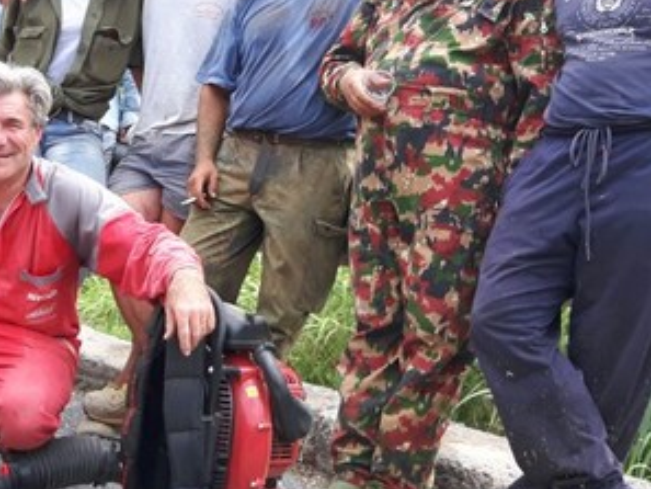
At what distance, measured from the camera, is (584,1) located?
3.16 meters

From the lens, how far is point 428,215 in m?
3.40

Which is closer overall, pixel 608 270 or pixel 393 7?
pixel 608 270

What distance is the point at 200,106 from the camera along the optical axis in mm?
4126

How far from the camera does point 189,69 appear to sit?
4316 millimetres

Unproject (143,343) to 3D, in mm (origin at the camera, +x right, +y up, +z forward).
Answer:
(-486, -264, 3429)

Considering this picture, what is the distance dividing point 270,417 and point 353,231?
2.09ft

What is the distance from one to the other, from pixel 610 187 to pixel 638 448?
1429 millimetres

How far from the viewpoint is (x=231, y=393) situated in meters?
3.25

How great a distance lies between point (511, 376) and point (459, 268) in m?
0.38

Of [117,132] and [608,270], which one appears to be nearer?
[608,270]

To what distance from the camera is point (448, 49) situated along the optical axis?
339cm

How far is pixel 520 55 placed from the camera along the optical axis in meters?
3.32

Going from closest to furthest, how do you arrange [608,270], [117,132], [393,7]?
[608,270]
[393,7]
[117,132]

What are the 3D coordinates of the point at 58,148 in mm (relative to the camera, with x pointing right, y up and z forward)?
(-928, 334, 4397)

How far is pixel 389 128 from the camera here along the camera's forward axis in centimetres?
345

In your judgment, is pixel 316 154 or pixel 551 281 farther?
pixel 316 154

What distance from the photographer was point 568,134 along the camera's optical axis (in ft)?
10.3

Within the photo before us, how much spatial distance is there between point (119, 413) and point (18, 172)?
3.37 ft

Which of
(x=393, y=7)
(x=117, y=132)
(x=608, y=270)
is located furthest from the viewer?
(x=117, y=132)

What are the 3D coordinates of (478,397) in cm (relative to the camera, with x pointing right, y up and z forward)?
(54, -54, 465)

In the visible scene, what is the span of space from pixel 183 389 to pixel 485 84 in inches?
43.3

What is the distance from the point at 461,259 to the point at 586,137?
1.62ft
